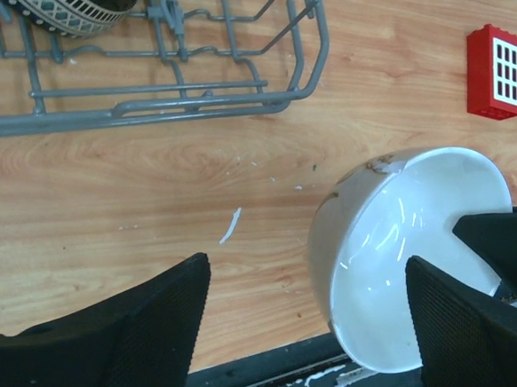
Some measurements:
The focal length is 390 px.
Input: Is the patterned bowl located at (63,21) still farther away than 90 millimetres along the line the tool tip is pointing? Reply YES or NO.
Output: YES
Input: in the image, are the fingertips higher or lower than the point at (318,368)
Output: higher
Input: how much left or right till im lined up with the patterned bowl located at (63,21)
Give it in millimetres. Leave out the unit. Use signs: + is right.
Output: -137
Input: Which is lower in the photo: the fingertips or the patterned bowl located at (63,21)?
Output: the fingertips
